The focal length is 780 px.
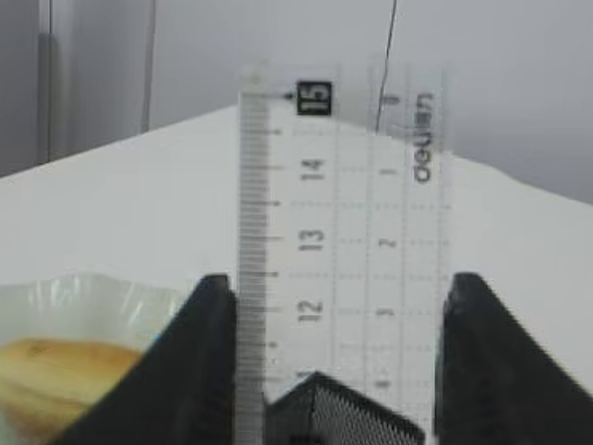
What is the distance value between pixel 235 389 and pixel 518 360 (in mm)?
33

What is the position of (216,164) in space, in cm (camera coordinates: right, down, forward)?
(-10.2, -7.5, 101.0)

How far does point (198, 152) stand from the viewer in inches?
41.02

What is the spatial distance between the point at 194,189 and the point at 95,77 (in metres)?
0.74

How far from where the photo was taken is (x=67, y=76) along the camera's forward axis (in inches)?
64.27

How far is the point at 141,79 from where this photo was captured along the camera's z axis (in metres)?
1.48

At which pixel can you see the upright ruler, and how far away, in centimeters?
(341, 242), 10.7 centimeters

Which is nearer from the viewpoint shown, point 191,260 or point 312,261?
point 312,261

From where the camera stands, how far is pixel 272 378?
11.1cm

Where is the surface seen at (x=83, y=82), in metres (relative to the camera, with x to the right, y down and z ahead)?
(-0.431, -0.285, 1.603)

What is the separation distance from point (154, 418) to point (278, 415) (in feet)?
0.10

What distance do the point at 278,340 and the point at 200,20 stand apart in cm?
128.9

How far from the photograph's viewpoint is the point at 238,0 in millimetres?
1279

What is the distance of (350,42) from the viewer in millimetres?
1194

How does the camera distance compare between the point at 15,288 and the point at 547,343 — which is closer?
the point at 15,288

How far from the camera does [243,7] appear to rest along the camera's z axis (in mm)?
1279

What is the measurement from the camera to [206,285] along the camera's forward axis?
114 mm
